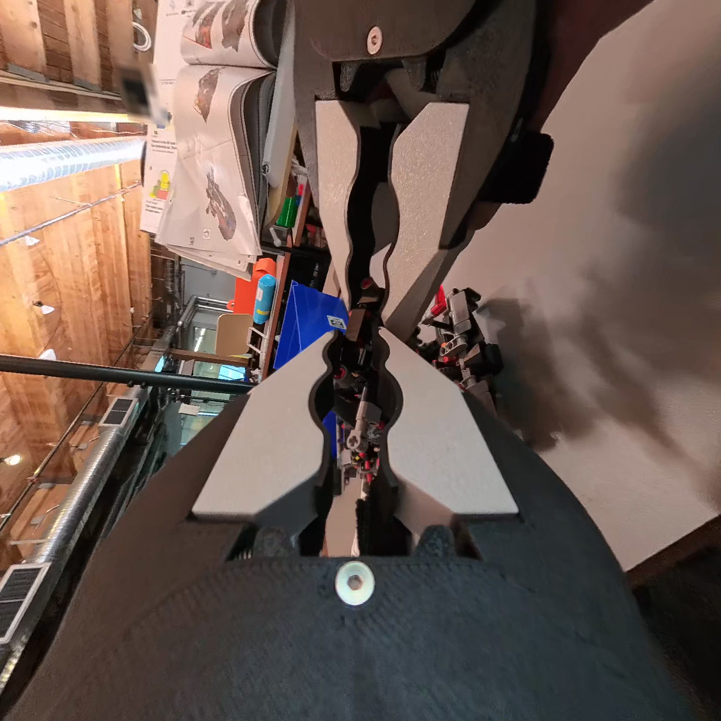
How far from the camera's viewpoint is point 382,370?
105mm

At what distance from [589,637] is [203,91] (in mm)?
569

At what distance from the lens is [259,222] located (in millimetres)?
430

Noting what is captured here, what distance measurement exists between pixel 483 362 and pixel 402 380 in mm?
119

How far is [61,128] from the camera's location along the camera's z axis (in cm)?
325.8

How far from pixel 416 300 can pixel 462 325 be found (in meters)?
0.097

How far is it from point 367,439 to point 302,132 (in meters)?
0.139

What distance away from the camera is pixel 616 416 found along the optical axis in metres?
0.151

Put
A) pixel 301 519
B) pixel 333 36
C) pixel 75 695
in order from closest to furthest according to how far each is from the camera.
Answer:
pixel 75 695, pixel 301 519, pixel 333 36

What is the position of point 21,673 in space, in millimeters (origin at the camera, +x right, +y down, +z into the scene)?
(-4266, 3951, 3875)

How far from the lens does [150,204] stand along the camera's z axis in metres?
0.548

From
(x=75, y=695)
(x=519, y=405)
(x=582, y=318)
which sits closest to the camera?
(x=75, y=695)

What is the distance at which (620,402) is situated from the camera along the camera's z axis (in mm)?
150

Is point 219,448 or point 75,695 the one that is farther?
point 219,448

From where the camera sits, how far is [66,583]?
466.7 cm

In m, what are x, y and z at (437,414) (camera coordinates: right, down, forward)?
(0.021, 0.015, 0.087)

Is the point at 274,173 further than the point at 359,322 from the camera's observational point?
Yes

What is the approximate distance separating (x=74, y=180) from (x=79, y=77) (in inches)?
53.39

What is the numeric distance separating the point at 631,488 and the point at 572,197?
0.163 m

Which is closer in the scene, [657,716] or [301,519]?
[657,716]

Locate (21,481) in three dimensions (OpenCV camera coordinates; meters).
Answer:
(-4.450, 1.593, 4.075)

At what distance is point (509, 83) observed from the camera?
82 millimetres

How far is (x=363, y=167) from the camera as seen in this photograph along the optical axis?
12.3 centimetres
